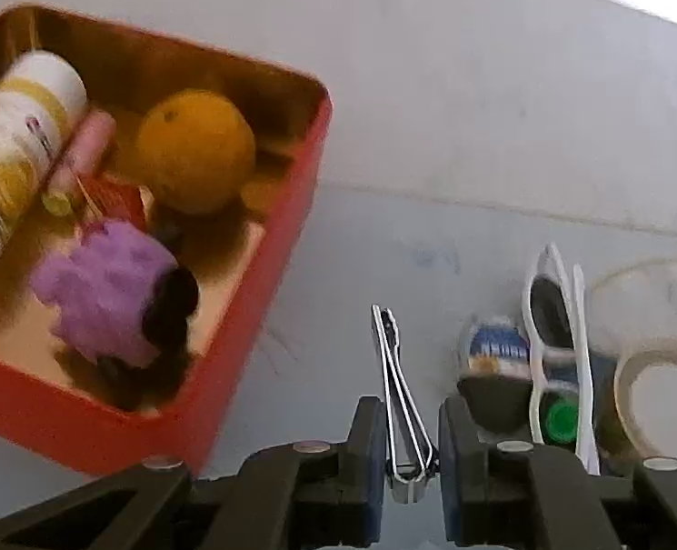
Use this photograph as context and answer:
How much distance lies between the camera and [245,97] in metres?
0.313

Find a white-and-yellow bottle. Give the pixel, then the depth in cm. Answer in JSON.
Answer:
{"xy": [4, 155], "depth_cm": 25.9}

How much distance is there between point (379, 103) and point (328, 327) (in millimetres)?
164

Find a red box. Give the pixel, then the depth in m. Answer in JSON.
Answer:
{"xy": [245, 301], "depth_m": 0.237}

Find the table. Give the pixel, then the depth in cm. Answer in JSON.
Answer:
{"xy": [600, 101], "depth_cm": 44.4}

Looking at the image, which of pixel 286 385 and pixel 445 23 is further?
pixel 445 23

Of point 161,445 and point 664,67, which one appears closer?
point 161,445

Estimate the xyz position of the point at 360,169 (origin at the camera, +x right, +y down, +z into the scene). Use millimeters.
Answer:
(11, -56, 358)

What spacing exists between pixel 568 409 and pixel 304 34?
0.295 metres

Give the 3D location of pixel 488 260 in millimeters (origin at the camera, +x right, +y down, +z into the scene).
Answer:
(75, -7, 334)

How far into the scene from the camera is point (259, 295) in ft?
0.855

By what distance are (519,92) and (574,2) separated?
0.587 feet

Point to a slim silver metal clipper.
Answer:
(397,392)

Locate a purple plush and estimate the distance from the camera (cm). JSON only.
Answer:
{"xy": [114, 301], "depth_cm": 22.5}

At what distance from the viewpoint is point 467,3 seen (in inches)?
19.44

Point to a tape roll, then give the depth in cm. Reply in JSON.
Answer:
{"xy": [672, 401], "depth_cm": 27.3}

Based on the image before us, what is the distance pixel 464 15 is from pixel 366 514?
457 millimetres

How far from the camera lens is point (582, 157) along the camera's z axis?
0.399 m

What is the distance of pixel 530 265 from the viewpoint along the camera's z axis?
1.103 ft

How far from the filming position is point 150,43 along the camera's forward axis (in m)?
0.304

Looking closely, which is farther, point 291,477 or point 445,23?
point 445,23

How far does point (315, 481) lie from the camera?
103 millimetres

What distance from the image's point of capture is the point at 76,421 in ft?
0.641
